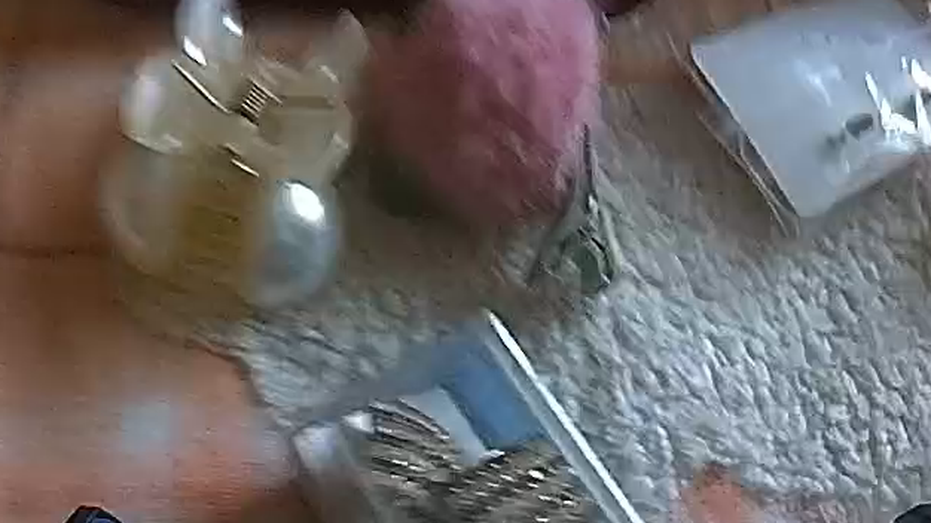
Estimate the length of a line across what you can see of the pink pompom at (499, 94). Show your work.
Actual size ≈ 3.5 cm
Opposite edges: (379, 49), (589, 129)
Size in the image = √((589 − 379)² + (129 − 49)²) = 225 px
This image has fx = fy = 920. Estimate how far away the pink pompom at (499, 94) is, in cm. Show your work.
Distance = focal length × actual size / size in the image = 920 × 3.5 / 225 = 14.3 cm
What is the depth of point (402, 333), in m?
0.14
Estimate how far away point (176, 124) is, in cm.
12.2
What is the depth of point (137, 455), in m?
0.12
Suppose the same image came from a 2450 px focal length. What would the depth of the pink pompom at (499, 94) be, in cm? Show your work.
Distance = focal length × actual size / size in the image = 2450 × 3.5 / 225 = 38.1 cm
